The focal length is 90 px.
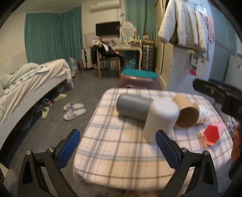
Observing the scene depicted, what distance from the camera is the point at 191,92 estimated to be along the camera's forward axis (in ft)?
3.616

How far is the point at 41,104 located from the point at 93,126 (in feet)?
4.593

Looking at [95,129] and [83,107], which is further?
[83,107]

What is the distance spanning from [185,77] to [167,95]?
1000 millimetres

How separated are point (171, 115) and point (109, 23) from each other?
2.911 metres

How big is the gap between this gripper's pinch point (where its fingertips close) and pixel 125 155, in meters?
0.106

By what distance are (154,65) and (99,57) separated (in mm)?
1418

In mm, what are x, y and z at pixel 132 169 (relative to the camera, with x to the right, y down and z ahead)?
(33, 141, 162)

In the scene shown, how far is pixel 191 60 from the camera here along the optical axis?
2169mm

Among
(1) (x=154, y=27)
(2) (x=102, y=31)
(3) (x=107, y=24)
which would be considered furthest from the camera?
(2) (x=102, y=31)

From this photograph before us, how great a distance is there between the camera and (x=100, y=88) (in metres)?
1.582

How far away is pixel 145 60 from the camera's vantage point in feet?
6.707

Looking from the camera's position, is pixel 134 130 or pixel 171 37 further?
pixel 171 37

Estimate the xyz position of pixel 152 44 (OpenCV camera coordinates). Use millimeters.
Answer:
(821, -1417, 1788)

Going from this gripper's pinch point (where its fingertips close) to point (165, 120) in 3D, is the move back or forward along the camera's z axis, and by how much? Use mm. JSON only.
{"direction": "forward", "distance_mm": 29}

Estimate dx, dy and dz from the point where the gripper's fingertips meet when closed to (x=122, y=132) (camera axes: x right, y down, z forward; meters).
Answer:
(0.014, 0.045, 0.115)

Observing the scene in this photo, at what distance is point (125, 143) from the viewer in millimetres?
218

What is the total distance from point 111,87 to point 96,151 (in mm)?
1467

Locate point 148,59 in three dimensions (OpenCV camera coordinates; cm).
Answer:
(76.0, -108.1, 201.1)

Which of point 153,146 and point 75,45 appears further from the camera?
point 75,45

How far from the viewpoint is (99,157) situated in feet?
0.614

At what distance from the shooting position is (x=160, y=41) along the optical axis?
1577mm

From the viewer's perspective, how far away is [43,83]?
942 mm

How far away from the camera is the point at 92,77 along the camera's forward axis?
2046 millimetres

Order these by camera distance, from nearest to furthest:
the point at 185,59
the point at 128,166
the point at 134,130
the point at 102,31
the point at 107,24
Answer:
1. the point at 128,166
2. the point at 134,130
3. the point at 185,59
4. the point at 107,24
5. the point at 102,31

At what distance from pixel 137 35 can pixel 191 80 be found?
1863mm

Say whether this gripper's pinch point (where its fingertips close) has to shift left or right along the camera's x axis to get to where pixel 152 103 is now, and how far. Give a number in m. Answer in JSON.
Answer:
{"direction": "right", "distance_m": 0.073}
